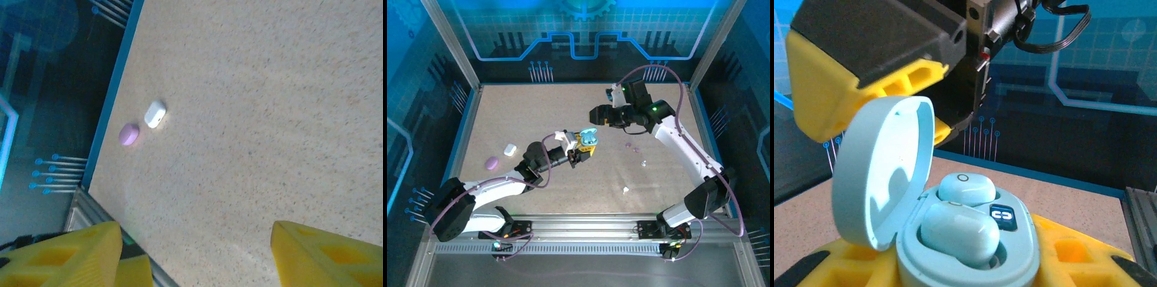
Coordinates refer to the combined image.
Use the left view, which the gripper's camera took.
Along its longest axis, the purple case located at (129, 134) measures 6.2 centimetres.
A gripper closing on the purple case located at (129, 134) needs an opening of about 4.3 centimetres.
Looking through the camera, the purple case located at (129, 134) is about 56.3 centimetres away.
